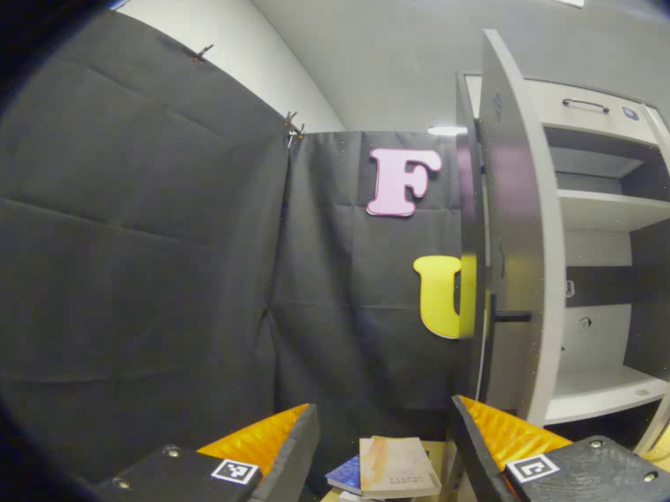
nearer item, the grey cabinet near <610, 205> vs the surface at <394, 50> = The grey cabinet near <610, 205>
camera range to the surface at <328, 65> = 2.1 m
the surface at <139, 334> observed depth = 0.6 m
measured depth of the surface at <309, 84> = 2.2 m
